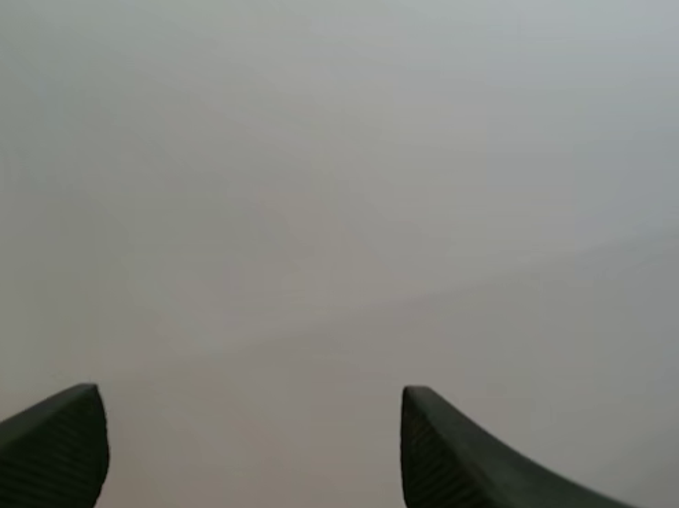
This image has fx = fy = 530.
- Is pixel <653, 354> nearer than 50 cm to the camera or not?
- yes
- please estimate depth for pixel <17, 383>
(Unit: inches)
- 18.2 in
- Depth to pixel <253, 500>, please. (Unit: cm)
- 48.8 cm
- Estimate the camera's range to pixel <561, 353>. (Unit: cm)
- 40.6 cm
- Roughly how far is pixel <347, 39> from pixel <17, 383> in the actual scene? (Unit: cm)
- 40.8 cm
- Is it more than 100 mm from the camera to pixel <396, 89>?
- yes
